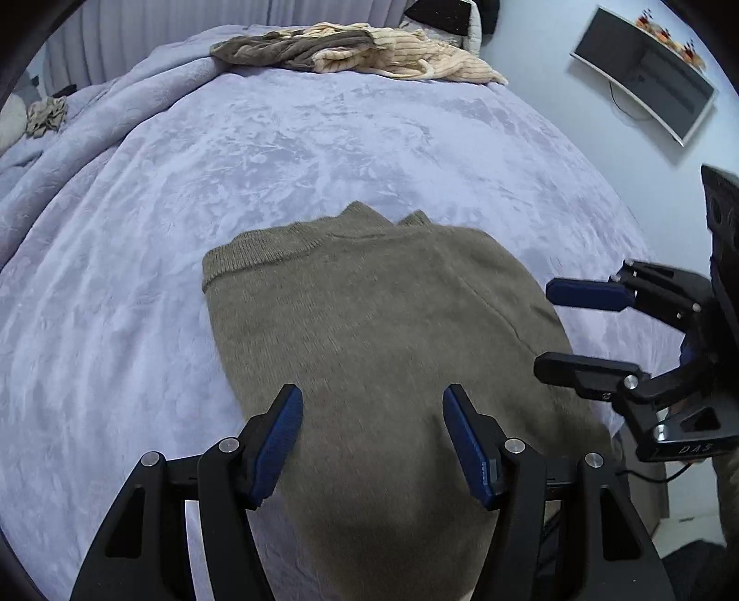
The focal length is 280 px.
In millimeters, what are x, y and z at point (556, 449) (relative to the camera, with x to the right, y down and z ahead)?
(116, 84, 137)

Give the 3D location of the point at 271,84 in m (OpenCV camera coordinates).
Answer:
(-0.191, -0.442, 0.387)

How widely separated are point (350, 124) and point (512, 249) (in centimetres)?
28.2

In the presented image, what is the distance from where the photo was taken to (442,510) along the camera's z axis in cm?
11.7

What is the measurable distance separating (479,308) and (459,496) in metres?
0.117

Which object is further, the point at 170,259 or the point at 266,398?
the point at 170,259

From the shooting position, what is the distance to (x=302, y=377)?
0.149m

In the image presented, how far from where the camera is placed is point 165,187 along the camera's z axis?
0.783ft

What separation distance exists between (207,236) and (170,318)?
0.282 feet

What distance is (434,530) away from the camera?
0.111 meters

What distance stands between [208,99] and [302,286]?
1.537ft

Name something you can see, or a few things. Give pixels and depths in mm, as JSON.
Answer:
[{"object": "lavender bed", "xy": [324, 153], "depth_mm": 300}, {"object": "olive sweater", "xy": [379, 342], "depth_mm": 165}]

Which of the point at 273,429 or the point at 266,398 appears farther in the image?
the point at 266,398

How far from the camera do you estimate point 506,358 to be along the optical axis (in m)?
0.163

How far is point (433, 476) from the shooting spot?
126mm

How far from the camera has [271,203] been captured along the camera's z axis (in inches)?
9.91

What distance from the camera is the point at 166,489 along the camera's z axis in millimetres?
53

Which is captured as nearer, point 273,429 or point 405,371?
point 273,429
